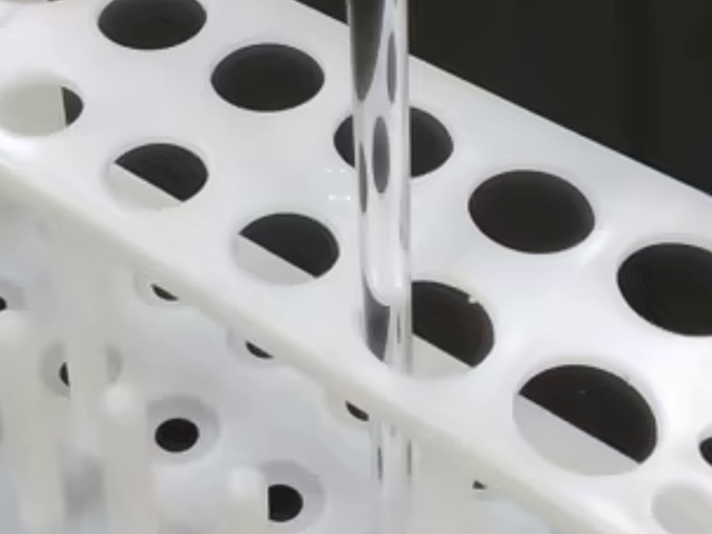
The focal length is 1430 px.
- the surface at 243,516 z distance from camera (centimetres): 24
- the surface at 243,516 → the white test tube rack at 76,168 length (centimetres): 7
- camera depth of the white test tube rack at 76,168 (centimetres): 25
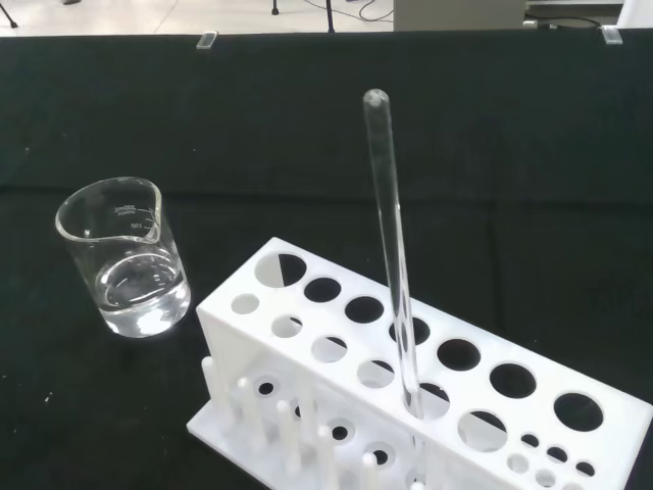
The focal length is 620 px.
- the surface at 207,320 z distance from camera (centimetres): 35
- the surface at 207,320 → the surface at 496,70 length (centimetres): 50
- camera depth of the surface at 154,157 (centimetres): 63
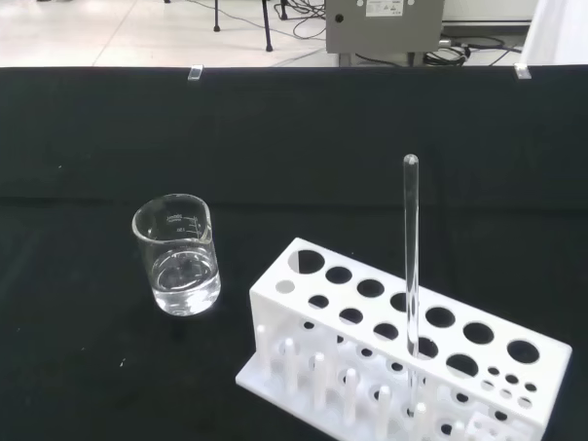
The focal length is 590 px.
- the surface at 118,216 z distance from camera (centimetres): 68
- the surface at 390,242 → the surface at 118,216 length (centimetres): 31
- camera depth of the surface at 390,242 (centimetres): 63
